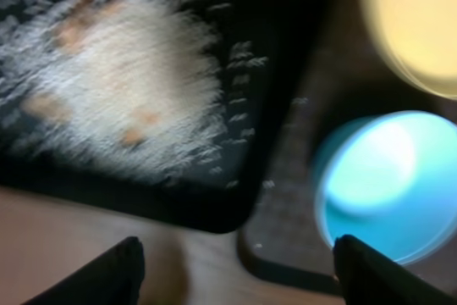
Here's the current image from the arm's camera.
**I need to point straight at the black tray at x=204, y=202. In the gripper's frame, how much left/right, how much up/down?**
The sideways and vertical offset from the gripper's axis to the black tray at x=204, y=202 is 2.6 cm to the left and 6.1 cm down.

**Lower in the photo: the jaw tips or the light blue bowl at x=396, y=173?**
The jaw tips are lower in the photo.

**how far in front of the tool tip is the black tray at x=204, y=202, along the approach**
About 11.1 cm, forward only.

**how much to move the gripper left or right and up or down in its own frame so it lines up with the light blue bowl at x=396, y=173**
You'd move 14.0 cm to the right and 4.9 cm down.

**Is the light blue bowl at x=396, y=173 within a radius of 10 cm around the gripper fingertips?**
No

